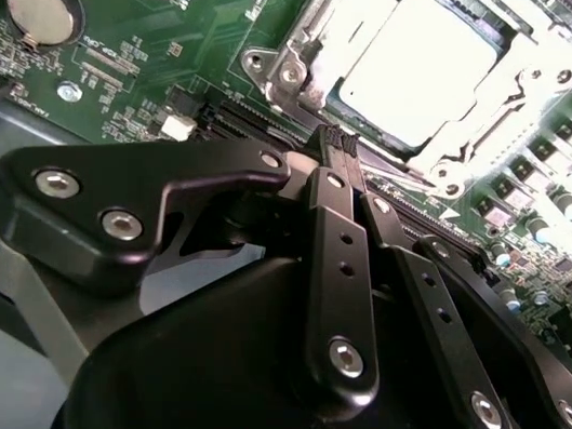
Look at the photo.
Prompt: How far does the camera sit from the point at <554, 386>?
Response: Approx. 3.5 inches.

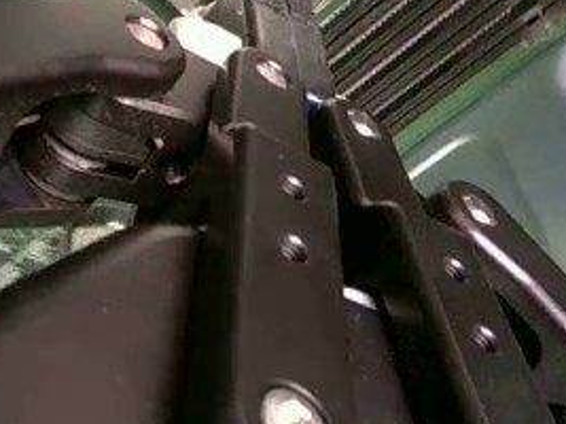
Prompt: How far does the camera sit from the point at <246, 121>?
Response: Approx. 4.4 inches.

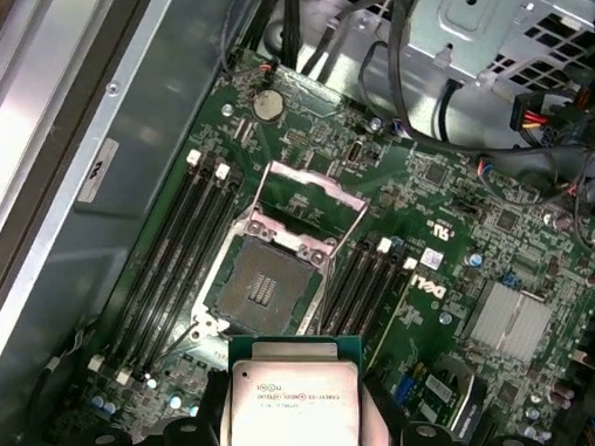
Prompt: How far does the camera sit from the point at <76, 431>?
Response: Approx. 11.8 inches.

